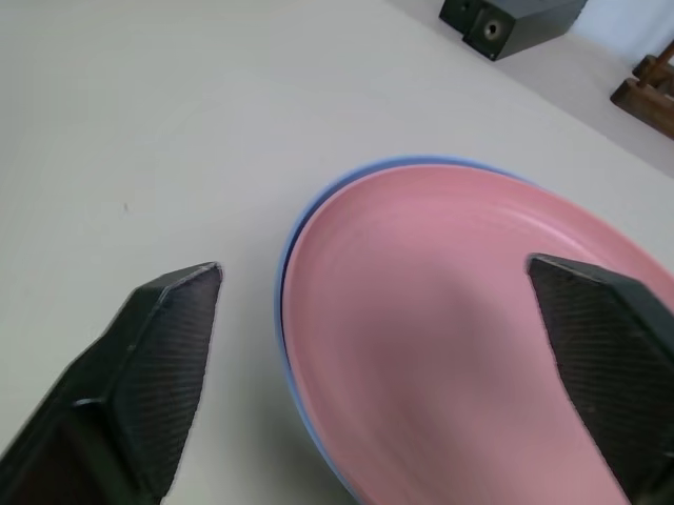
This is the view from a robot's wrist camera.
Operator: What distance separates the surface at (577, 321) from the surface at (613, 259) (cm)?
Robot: 17.7
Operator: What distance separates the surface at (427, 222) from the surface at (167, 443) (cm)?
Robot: 17.8
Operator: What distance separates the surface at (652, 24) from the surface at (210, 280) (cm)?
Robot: 56.8
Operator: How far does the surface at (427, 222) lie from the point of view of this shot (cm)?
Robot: 22.2
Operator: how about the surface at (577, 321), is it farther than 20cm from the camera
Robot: no
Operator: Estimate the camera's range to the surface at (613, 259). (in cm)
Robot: 22.3
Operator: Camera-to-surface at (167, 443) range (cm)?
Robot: 6.9
